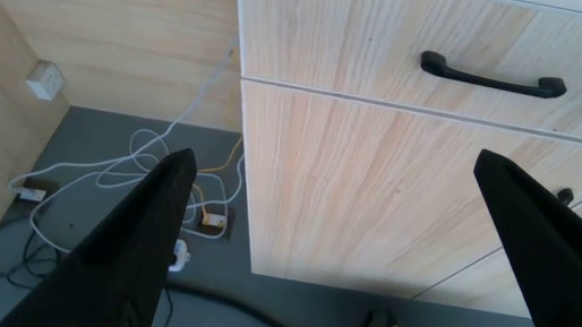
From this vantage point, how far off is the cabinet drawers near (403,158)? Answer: 43.5 centimetres
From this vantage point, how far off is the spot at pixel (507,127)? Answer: 36.5 centimetres
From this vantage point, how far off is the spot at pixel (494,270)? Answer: 70.8 centimetres
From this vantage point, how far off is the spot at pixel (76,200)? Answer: 102.8 centimetres
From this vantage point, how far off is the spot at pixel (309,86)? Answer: 35.9 centimetres
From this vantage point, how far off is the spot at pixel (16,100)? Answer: 98.2 centimetres
